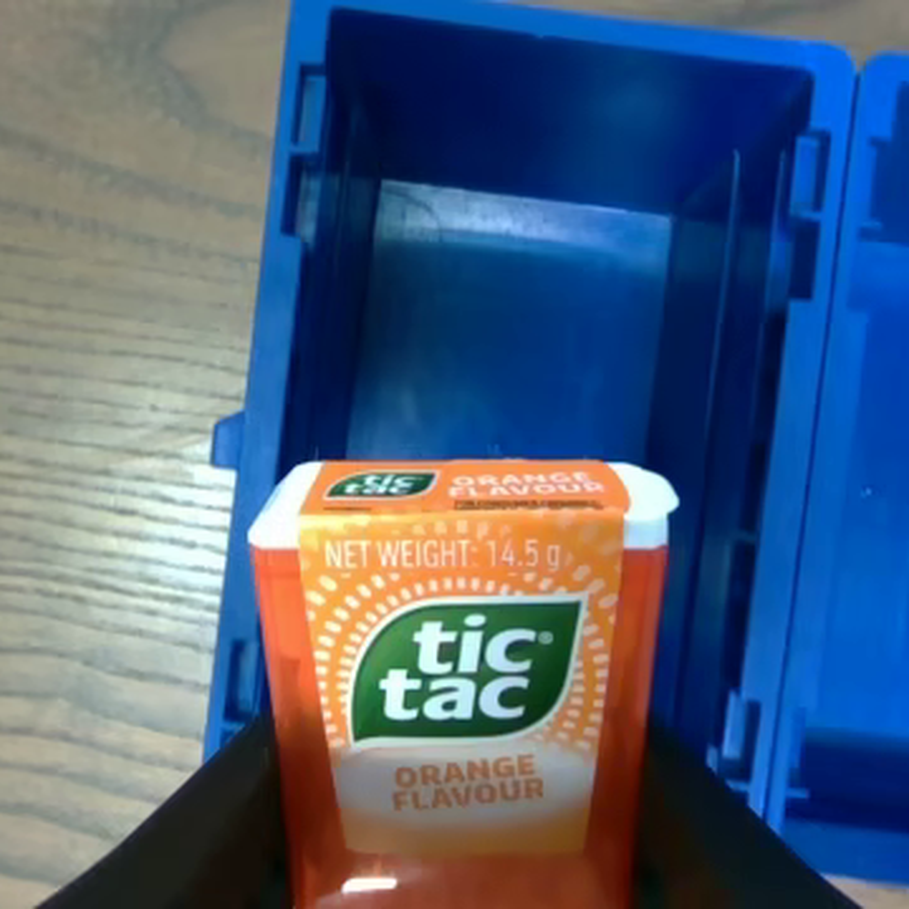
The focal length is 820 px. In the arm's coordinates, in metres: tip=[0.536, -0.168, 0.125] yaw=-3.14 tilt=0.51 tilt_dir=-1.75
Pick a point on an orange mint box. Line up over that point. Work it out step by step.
Orange mint box: at (468, 667)
Spot straight below the gripper: (446, 759)
Offset right in the picture ≈ 0.001 m
Offset up in the picture ≈ 0.016 m
Picture right, in the arm's axes = (cos(yaw), sin(yaw)) = (cos(-3.14), sin(-3.14)) = (-1.000, -0.002)
Picture up, in the arm's axes = (-sin(yaw), cos(yaw)) = (0.002, -1.000)
Move = offset right * picture right + offset up * picture up = 0.001 * (-1.000, -0.002) + 0.016 * (0.002, -1.000) = (-0.001, -0.016) m
New position = tip + move = (0.536, -0.168) + (-0.001, -0.016) = (0.535, -0.184) m
Length of the move = sqrt((-0.001)^2 + (-0.016)^2) = 0.016 m
Lined up already (within 0.02 m)? 0.016 < 0.02, so yes
